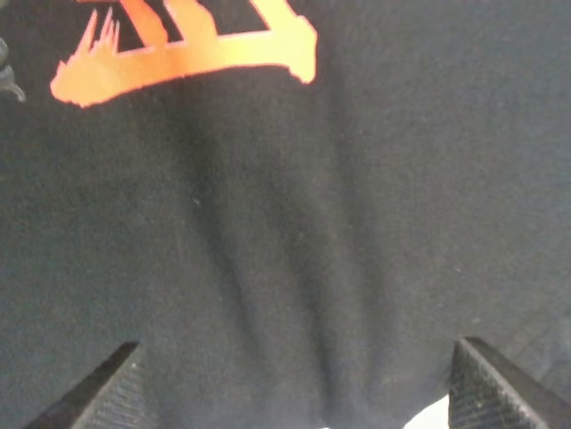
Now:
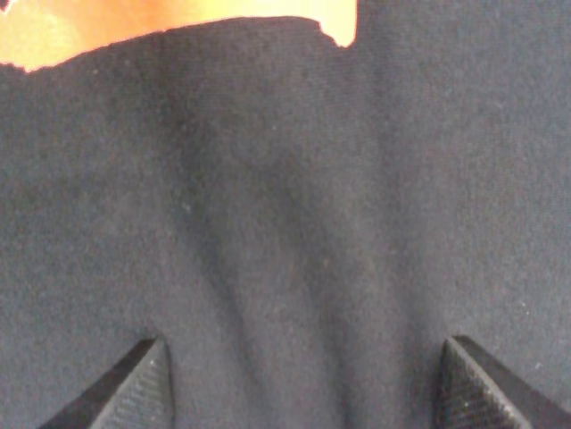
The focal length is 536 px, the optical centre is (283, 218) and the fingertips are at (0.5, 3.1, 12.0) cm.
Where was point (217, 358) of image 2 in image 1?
[220, 320]
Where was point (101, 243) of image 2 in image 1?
[133, 231]
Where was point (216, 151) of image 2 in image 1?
[219, 157]
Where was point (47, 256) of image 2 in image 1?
[93, 241]
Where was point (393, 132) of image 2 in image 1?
[347, 141]
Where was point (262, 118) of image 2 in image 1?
[252, 132]
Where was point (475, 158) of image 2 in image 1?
[411, 159]
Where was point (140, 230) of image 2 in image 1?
[162, 220]
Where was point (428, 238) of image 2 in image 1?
[380, 219]
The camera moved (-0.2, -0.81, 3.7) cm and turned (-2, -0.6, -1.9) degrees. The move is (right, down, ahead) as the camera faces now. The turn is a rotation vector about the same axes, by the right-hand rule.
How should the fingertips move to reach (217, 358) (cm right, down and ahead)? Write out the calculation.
Match in image 1: (220, 320)
Lens distortion: small
Without the rotation = (220, 320) rotated by (2, 0.6, 1.9) degrees = (223, 299)
Disparity in y = 299 − 358 = -59 px
Pixels from centre = 299 − 218 = 81 px
Depth = (focal length × move down − pixels from centre × move ahead) ÷ disparity = (536 × (-0.81) − 81 × 3.7) ÷ (-59) = (-434.16 − 299.7) ÷ (-59) = -733.86 ÷ (-59) = 12.4 cm
Right of the camera = (x − centre x) × depth ÷ focal length = (217 − 283) × 12.4 ÷ 536 = -1.5 cm
Down from the camera = (y − centre y) × depth ÷ focal length = (358 − 218) × 12.4 ÷ 536 = 3.2 cm
Offset = (right, down, depth) − fingertips = (-1.5, 3.2, 12.4) − (0.5, 3.1, 12.0) = (-2.0, 0.1, 0.4) cm
Is that point where the fingertips would close? yes
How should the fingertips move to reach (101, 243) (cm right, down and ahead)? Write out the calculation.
Match in image 1: (133, 231)
Lens distortion: small
Without the rotation = (133, 231) rotated by (2, 0.6, 1.9) degrees = (139, 207)
Disparity in x = 139 − 101 = 38 px
Pixels from centre = 139 − 283 = -144 px
Depth = (focal length × move right − pixels from centre × move ahead) ÷ disparity = (536 × (-0.2) − (-144) × 3.7) ÷ 38 = (-107.2 − (-532.8)) ÷ 38 = 425.6 ÷ 38 = 11.2 cm
Right of the camera = (x − centre x) × depth ÷ focal length = (101 − 283) × 11.2 ÷ 536 = -3.8 cm
Down from the camera = (y − centre y) × depth ÷ focal length = (243 − 218) × 11.2 ÷ 536 = 0.5 cm
Offset = (right, down, depth) − fingertips = (-3.8, 0.5, 11.2) − (0.5, 3.1, 12.0) = (-4.3, -2.6, -0.8) cm
Is that point where the fingertips would close? no
